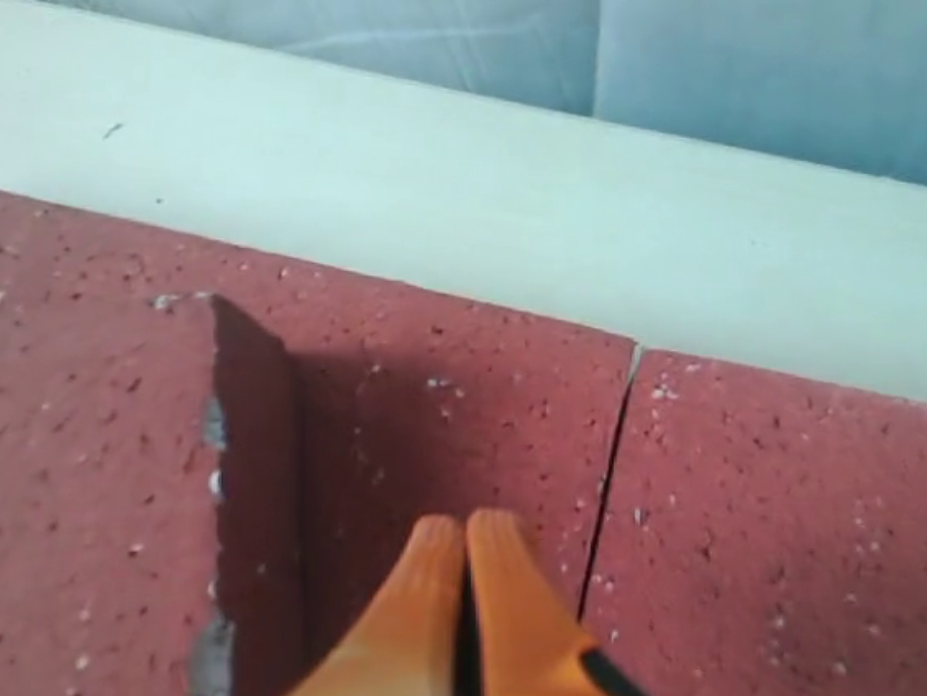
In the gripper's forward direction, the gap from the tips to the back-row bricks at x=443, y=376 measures 3 in.
